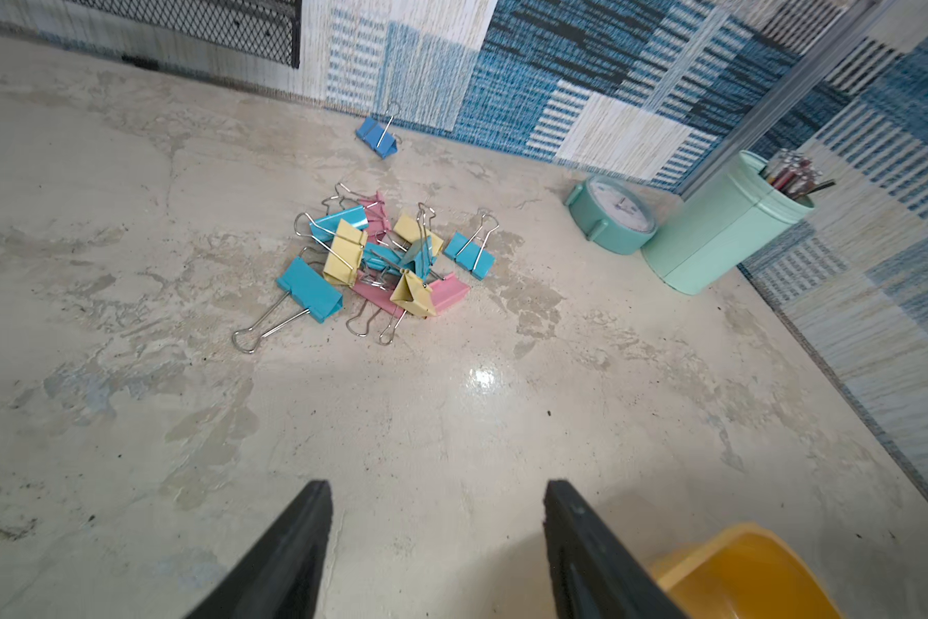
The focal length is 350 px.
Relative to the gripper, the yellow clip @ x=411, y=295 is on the left.
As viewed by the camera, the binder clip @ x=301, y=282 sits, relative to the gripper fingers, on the left.
